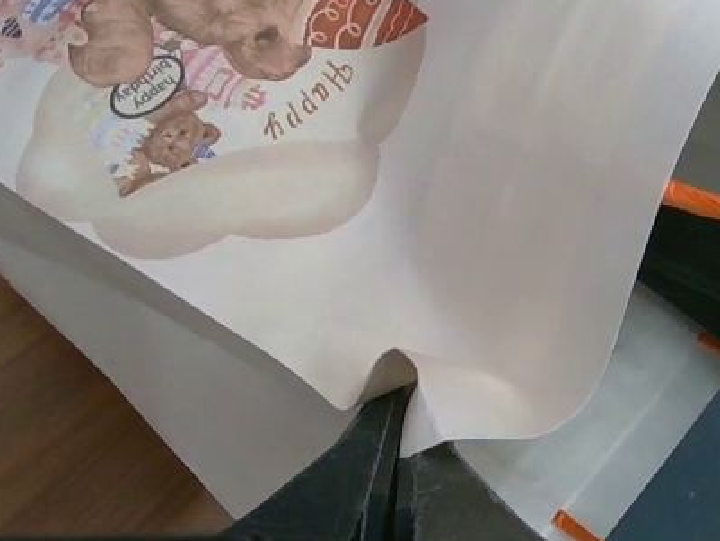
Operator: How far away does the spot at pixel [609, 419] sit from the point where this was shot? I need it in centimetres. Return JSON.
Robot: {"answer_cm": 22.2}
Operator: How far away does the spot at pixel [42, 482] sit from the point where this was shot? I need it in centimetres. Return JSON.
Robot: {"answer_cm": 31.3}
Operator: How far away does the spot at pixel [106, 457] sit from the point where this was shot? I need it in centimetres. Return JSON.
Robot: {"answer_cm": 32.4}
